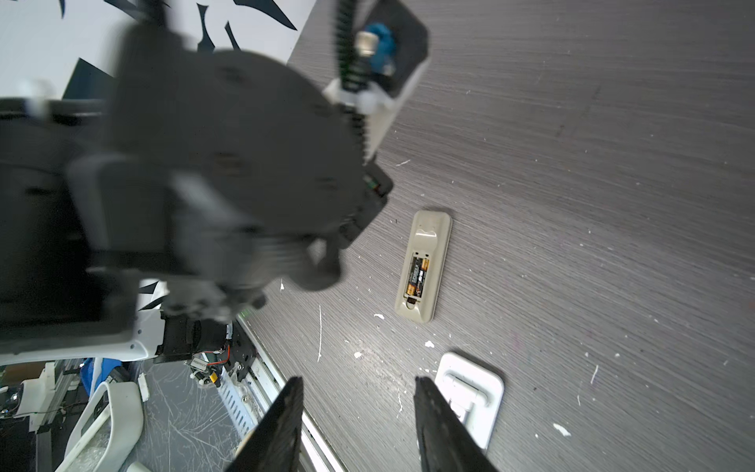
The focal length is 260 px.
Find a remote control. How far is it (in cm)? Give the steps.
Position in the image: (429, 228)
Edges: (404, 261), (443, 269)
Apparent span = √((443 − 404)² + (269 − 261)²) = 40 px
Actual span ≈ 5.0 cm
Distance from the camera = focal length × actual span ÷ apparent span = 260 × 5.0 ÷ 40 = 32.5 cm
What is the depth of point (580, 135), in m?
0.289
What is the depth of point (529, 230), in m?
0.295
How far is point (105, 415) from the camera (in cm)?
57.8
